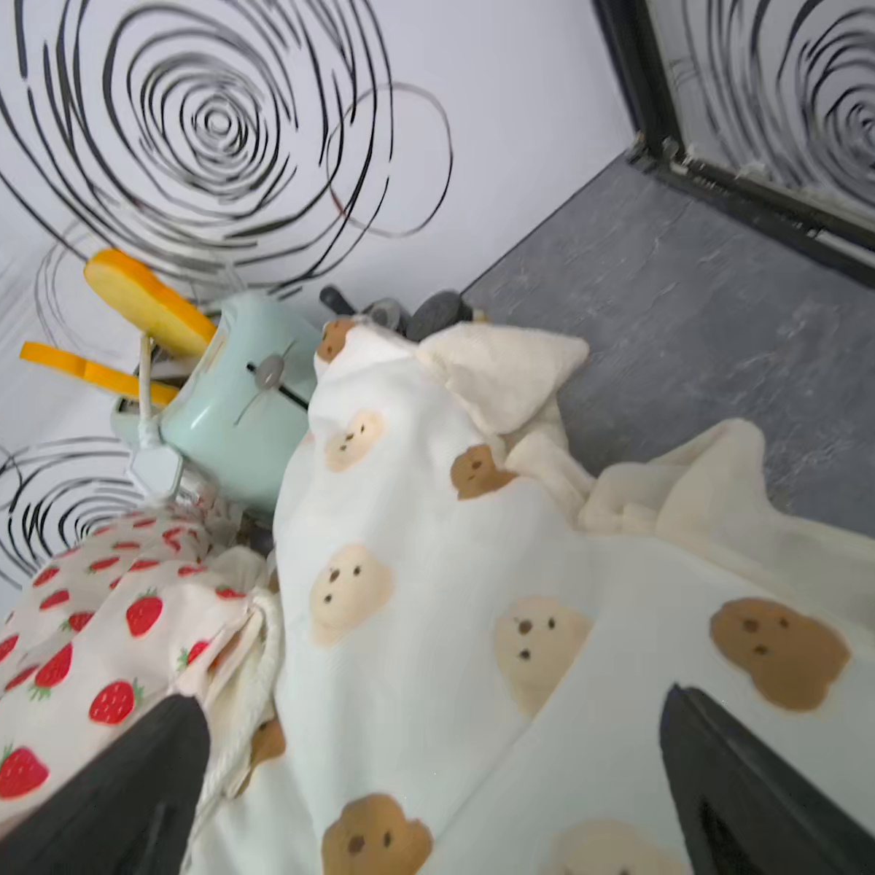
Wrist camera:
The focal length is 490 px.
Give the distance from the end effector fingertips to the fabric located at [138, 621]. about 18.6 cm
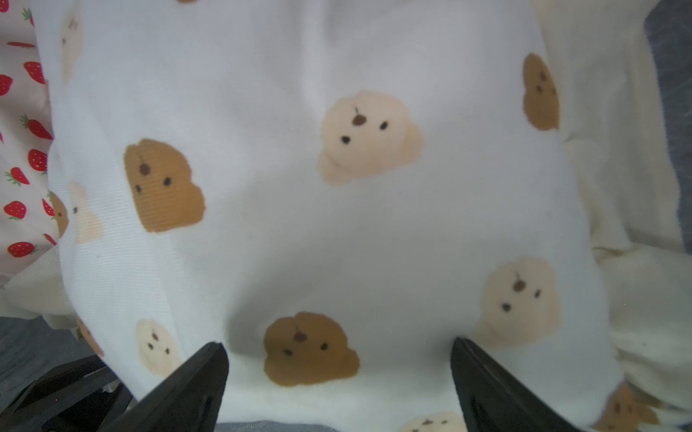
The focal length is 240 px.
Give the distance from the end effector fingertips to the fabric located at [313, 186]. about 6.2 cm
